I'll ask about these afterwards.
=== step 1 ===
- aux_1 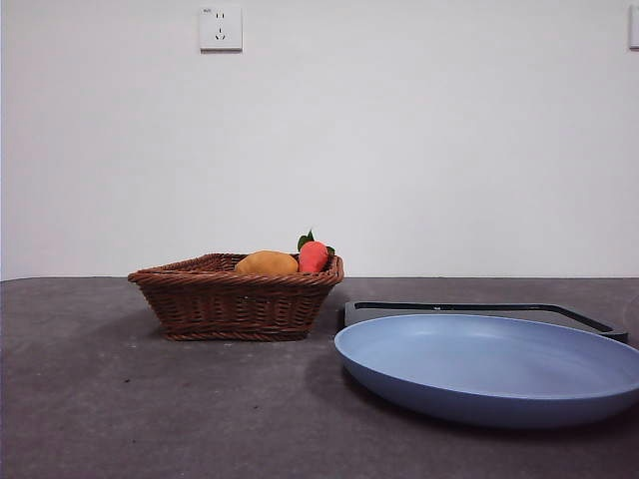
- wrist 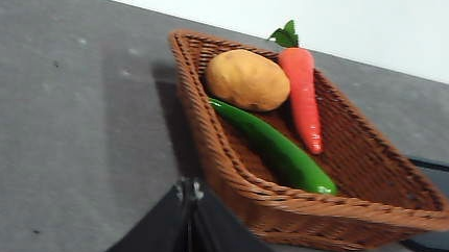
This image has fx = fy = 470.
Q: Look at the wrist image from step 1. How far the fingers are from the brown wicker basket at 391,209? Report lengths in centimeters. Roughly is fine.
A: About 25 cm
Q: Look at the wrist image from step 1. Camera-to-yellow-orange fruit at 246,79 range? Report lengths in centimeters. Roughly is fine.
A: About 49 cm
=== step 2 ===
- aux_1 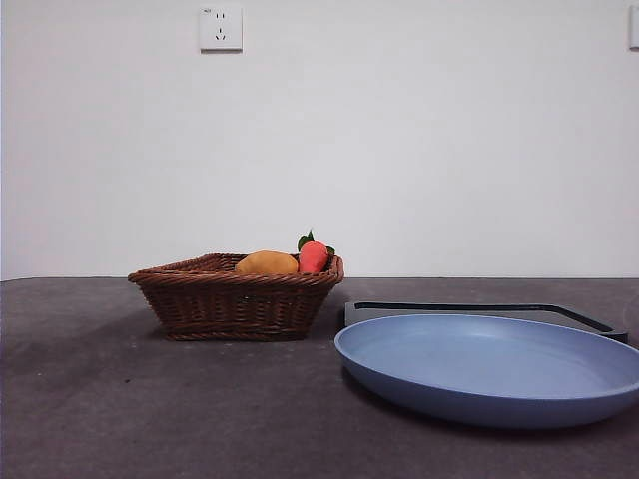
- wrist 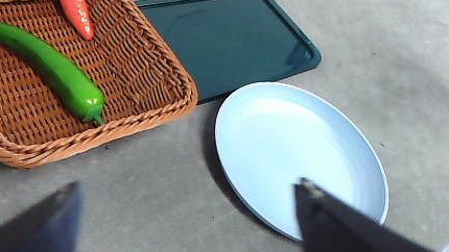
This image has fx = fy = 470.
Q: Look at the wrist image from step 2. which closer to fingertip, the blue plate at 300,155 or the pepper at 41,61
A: The pepper
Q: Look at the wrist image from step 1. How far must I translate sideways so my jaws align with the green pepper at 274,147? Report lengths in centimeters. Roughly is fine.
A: Right by 7 cm
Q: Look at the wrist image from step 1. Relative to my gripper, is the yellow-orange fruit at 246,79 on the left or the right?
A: Right
